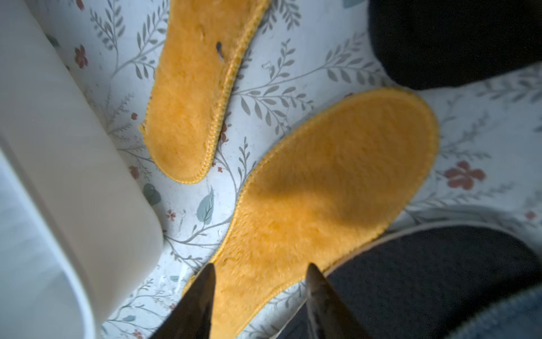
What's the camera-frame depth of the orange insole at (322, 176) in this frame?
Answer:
11.0 centimetres
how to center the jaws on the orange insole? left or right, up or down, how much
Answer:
right 3.4 centimetres, up 3.4 centimetres
